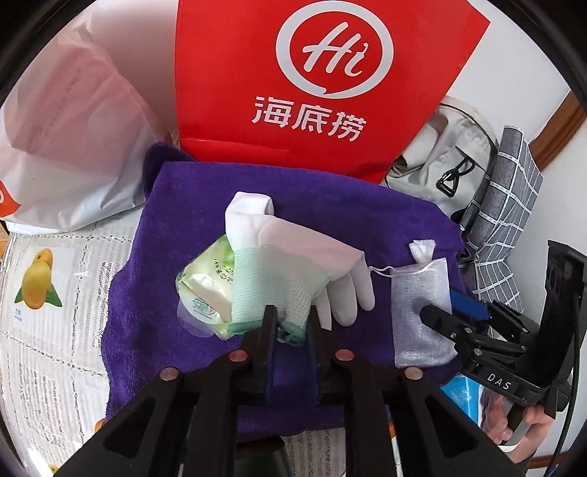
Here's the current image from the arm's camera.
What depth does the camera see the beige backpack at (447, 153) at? Approx. 21.3 cm.
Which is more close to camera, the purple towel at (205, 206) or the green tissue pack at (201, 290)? The green tissue pack.
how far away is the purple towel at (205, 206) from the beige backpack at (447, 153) Approx. 28.6 cm.
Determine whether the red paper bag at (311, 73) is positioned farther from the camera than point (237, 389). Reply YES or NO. YES.
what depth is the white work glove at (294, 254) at Approx. 15.7 cm.
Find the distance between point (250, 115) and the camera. Approx. 15.5 cm.
